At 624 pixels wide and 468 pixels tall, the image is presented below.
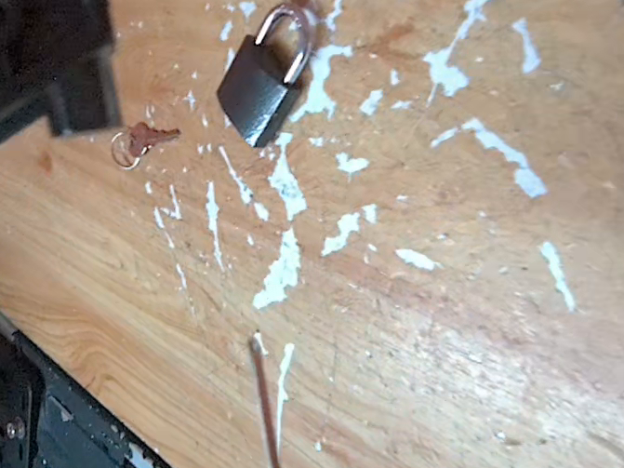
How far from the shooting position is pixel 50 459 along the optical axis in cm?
41.9

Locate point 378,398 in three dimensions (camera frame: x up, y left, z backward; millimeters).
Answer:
(-54, -24, -228)

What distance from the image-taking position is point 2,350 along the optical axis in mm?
446

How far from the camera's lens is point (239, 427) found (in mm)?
283

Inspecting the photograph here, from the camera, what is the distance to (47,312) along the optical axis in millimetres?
401

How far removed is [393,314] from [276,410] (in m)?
0.075

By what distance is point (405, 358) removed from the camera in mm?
219

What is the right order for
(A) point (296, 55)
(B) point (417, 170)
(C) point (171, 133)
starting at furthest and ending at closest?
(C) point (171, 133) > (A) point (296, 55) > (B) point (417, 170)

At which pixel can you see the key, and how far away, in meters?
[150, 137], 0.310 meters

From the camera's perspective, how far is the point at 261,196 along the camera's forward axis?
10.22 inches

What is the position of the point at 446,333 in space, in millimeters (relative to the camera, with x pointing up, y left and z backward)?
(-30, -44, -207)

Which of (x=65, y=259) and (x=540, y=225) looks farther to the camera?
(x=65, y=259)

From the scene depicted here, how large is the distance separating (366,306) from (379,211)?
3.3cm

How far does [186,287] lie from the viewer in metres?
0.300

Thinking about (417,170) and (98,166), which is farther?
(98,166)

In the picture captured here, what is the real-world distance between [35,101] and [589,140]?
5.50 inches

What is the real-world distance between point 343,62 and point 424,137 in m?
0.043

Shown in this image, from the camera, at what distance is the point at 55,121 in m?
0.103
